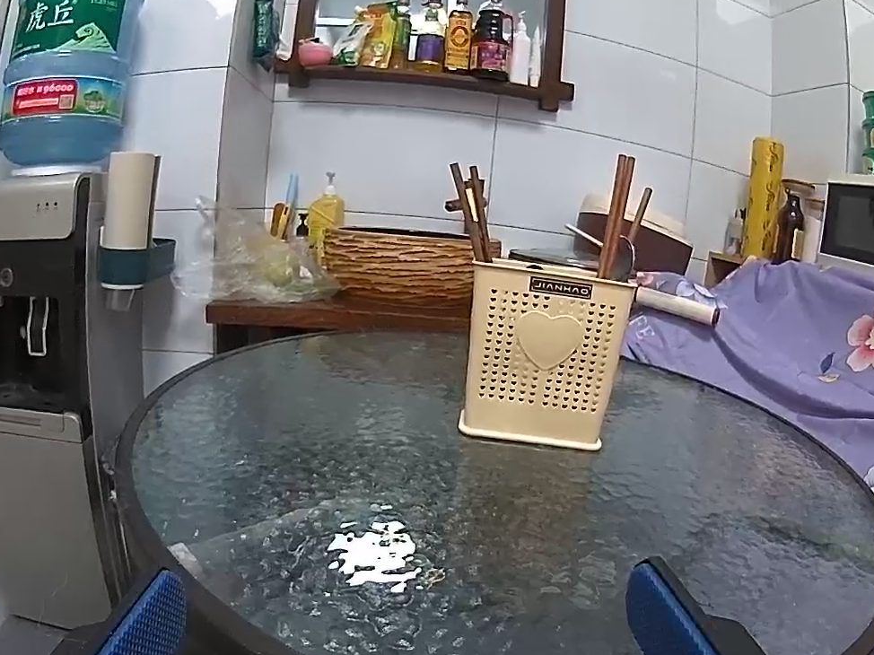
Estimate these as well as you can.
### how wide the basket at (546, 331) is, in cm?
13.0 cm

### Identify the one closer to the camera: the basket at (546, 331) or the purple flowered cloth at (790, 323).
the basket

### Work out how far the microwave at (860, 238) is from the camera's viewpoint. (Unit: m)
0.890 m

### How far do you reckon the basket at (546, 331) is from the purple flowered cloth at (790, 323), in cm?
89.9 cm

